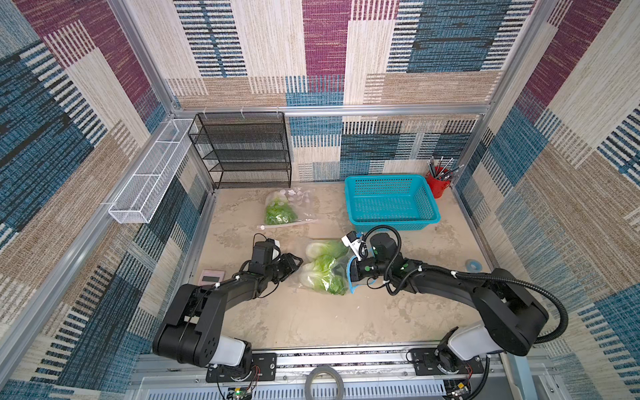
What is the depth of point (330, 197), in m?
1.170
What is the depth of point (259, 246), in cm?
73.8
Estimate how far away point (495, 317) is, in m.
0.444
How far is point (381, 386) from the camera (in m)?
0.720
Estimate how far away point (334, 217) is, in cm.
110.5
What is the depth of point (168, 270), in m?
0.923
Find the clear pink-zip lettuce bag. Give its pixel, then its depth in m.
(287, 206), 1.046 m
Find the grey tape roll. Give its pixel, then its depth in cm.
(320, 370), 71.9 cm
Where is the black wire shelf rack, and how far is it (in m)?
(243, 150), 1.122 m
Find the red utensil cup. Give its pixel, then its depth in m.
(438, 184), 1.096 m
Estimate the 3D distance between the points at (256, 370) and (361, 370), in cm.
30.7
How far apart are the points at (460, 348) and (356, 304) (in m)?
0.330
